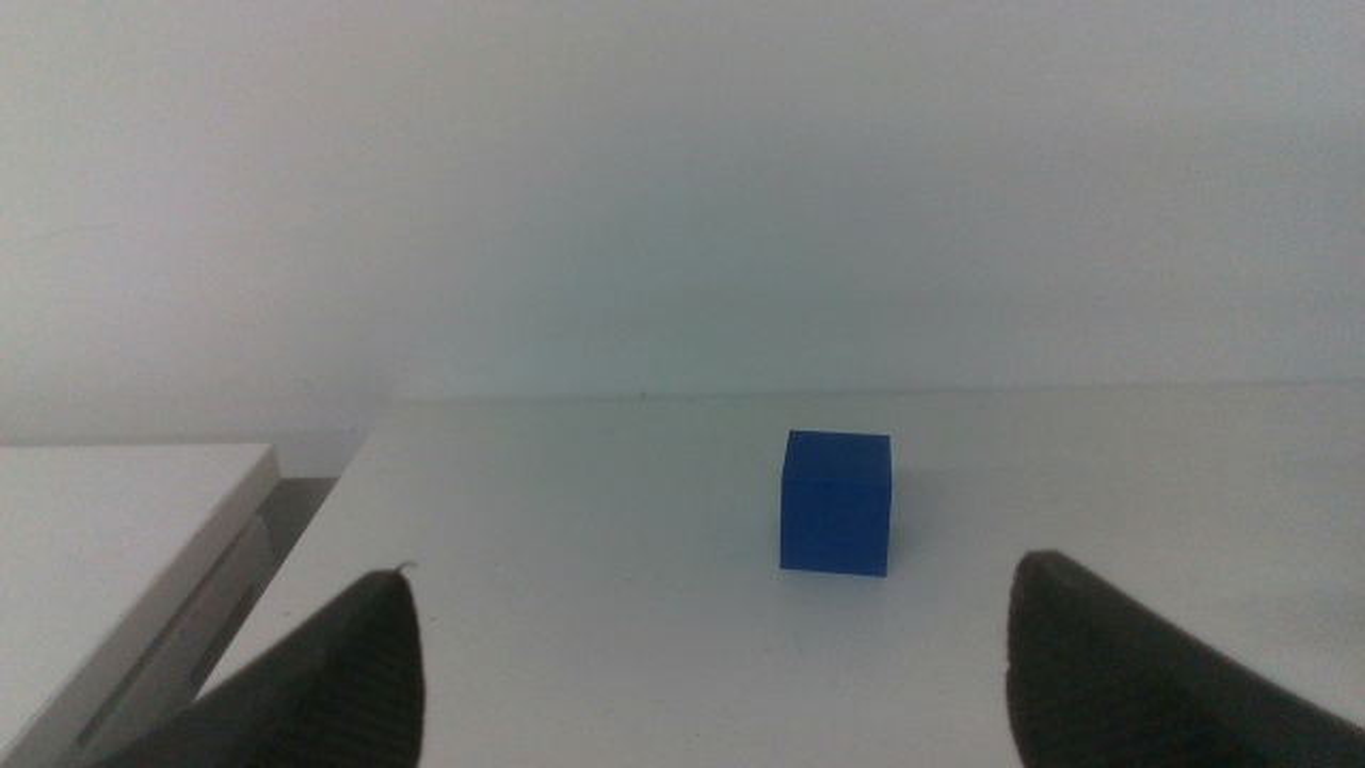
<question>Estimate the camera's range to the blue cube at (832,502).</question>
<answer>About 44.9 cm</answer>
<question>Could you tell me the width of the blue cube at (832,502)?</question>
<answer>About 5.0 cm</answer>
